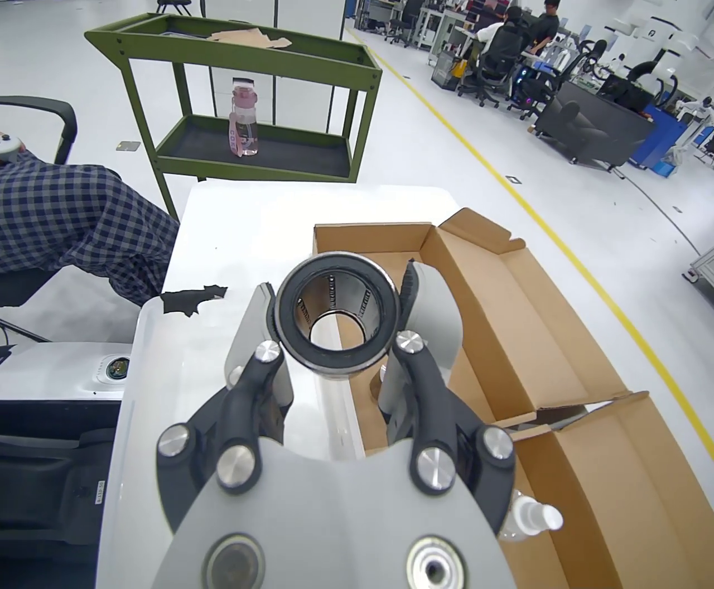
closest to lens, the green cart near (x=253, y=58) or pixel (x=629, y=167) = green cart near (x=253, y=58)
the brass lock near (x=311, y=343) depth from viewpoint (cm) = not in the image
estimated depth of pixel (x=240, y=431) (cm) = 6
